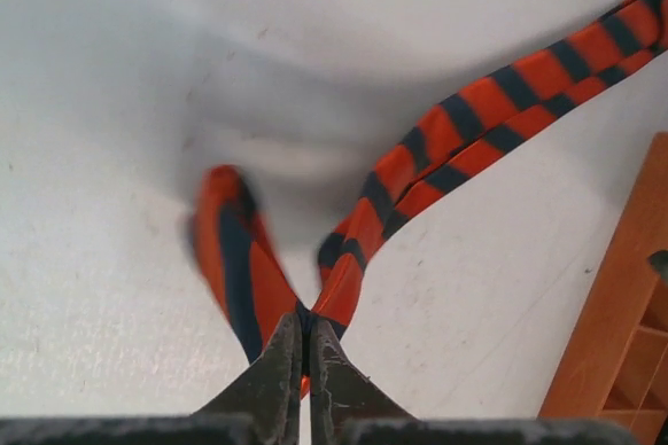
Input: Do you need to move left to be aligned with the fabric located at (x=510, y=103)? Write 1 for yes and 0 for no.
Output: 0
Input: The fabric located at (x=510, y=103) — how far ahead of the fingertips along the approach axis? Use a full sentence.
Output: The approach depth from the fingertips to the fabric located at (x=510, y=103) is about 20.7 centimetres.
